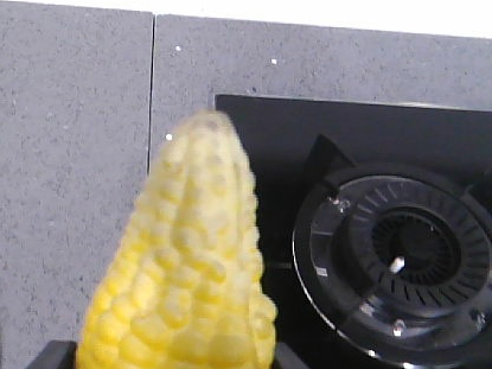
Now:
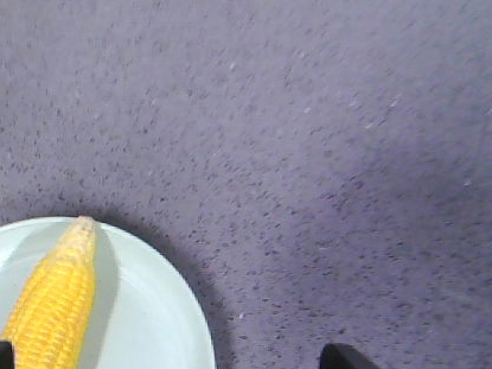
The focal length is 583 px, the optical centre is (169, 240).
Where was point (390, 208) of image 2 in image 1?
[96, 180]
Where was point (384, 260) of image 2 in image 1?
[100, 217]
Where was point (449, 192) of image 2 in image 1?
[136, 158]
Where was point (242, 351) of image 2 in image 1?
[4, 319]
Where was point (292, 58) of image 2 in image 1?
out of view
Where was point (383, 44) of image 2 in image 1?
[62, 68]
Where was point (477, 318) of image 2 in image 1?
hidden
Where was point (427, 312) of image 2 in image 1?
hidden
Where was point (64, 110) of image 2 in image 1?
out of view
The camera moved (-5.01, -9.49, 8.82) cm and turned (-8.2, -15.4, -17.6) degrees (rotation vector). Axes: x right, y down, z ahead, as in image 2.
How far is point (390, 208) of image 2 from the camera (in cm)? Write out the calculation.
Match in image 1: (96, 180)
Lens distortion: small
Corrected for the turn = (96, 180) rotated by (8.2, 15.4, 17.6) degrees = (287, 98)
Disparity in y = 98 - 208 = -110 px
Pixels from centre = 98 - 240 = -142 px
Depth = (focal length × move down - pixels from centre × move ahead) / disparity = (583 × (-9.49) - (-142) × 8.82) / (-110) = (-5532.67 - (-1252.44)) / (-110) = -4280.23 / (-110) = 38.9 cm
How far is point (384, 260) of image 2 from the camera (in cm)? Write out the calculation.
Match in image 1: (100, 217)
Lens distortion: small
Corrected for the turn = (100, 217) rotated by (8.2, 15.4, 17.6) degrees = (279, 137)
Disparity in y = 137 - 260 = -123 px
Pixels from centre = 137 - 240 = -103 px
Depth = (focal length × move down - pixels from centre × move ahead) / disparity = (583 × (-9.49) - (-103) × 8.82) / (-123) = (-5532.67 - (-908.46)) / (-123) = -4624.21 / (-123) = 37.6 cm
